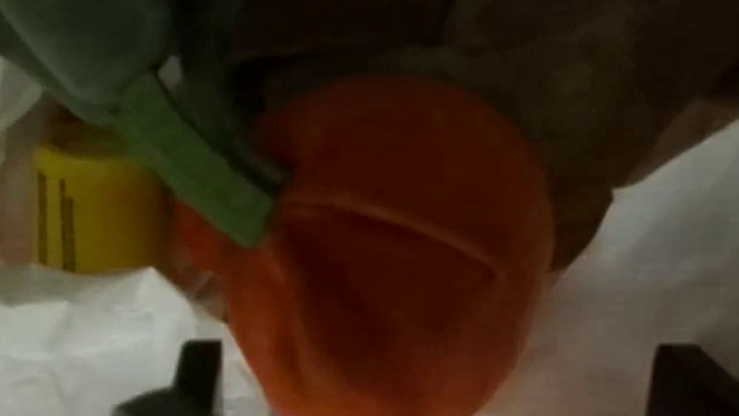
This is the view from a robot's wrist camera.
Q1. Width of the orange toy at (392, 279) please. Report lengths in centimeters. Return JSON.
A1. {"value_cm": 7.7}

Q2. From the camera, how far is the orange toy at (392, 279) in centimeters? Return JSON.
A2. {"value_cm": 18.0}

